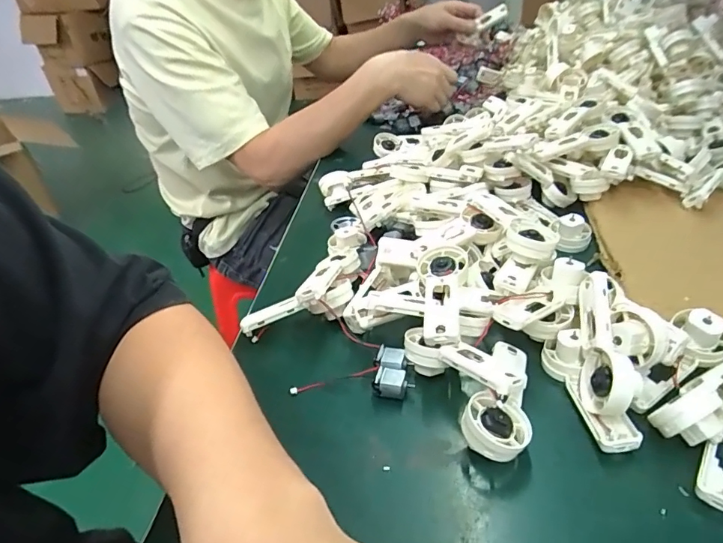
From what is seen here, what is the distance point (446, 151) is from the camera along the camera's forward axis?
20.80 inches

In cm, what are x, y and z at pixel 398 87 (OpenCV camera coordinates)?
(5.1, -25.2, 65.0)

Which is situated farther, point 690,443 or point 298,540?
point 690,443

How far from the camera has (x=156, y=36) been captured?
66.0 cm

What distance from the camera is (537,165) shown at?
1.580ft

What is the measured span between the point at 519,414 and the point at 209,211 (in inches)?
29.85

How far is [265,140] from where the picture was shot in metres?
0.682

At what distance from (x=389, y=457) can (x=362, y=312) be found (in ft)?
0.370

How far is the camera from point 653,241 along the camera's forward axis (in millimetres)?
458

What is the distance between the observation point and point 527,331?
32.9cm

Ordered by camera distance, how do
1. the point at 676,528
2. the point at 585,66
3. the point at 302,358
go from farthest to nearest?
1. the point at 585,66
2. the point at 302,358
3. the point at 676,528

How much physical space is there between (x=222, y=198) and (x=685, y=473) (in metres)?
0.808

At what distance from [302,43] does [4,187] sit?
85.8cm

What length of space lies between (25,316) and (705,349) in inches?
15.49

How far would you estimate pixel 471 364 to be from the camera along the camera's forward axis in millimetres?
292

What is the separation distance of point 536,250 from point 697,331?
0.380 ft

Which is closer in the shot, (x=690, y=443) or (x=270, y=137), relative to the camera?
(x=690, y=443)

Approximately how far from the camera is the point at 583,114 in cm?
49.9

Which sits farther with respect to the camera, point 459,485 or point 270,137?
point 270,137

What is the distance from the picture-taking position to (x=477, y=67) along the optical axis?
0.820 metres

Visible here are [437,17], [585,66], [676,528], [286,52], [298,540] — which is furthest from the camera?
[286,52]

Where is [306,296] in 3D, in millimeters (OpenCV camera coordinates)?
(-42, 19, 372)

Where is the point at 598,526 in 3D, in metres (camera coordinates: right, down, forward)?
(0.125, 0.134, 0.242)
